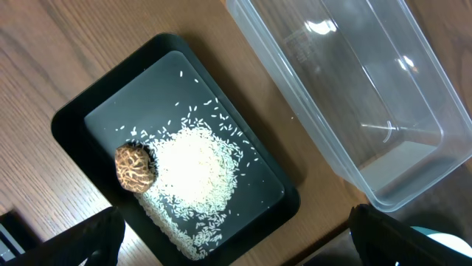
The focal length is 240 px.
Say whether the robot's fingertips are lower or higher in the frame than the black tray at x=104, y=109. The robot's fingertips are lower in the frame.
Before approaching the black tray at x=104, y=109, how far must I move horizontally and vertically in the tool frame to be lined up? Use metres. Shift 0.17 metres to the left and 0.04 metres down.
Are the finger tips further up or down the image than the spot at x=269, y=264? The finger tips are further up in the image.
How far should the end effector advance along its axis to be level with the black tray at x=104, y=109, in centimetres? 22 centimetres from the fingertips.
